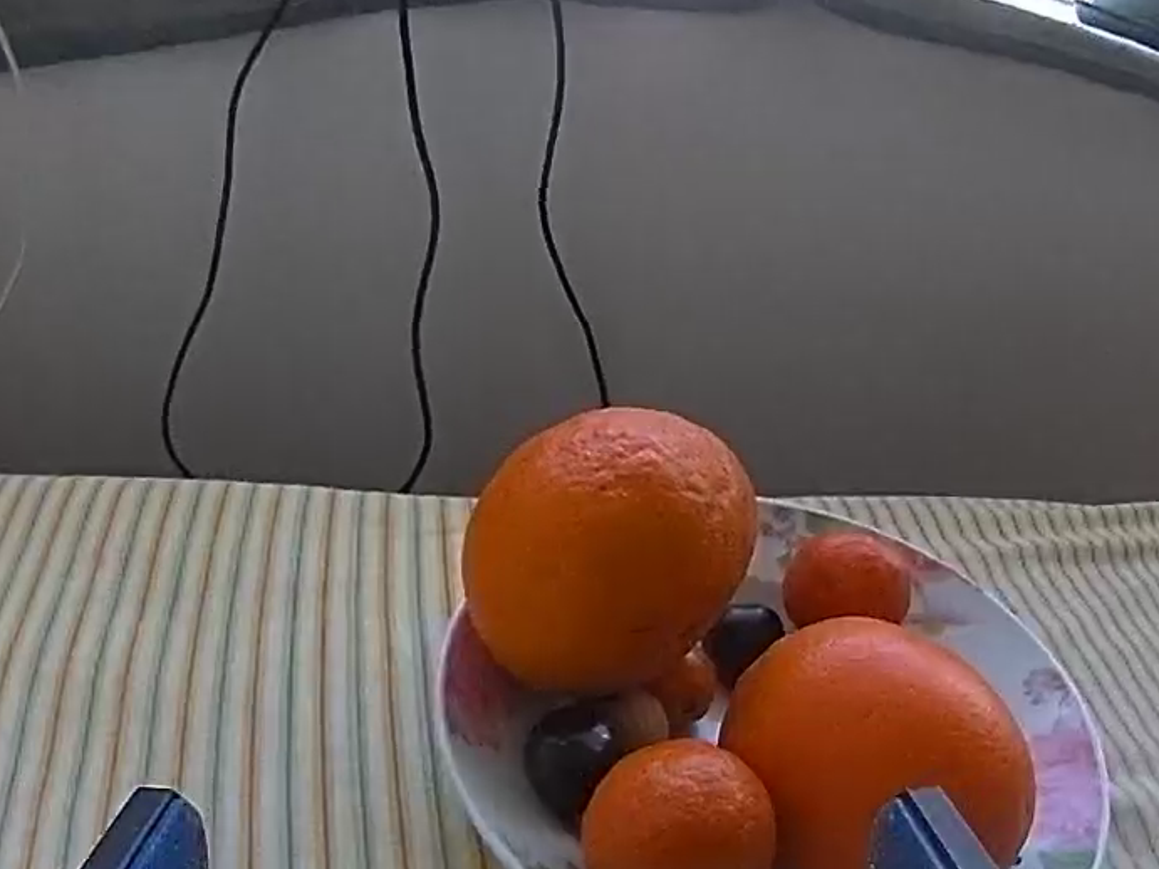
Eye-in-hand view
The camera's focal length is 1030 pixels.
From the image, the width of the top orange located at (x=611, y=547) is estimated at 6.6 cm.
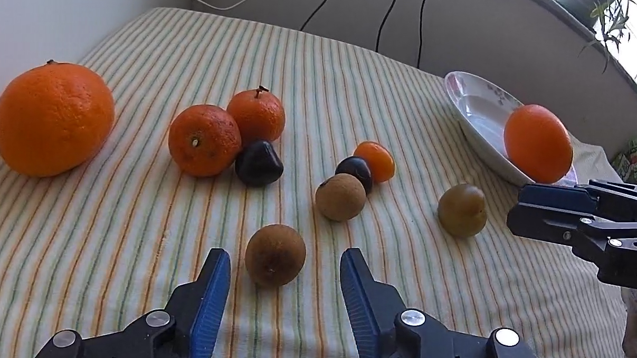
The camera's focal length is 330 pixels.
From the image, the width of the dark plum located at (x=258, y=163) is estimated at 2.4 cm.
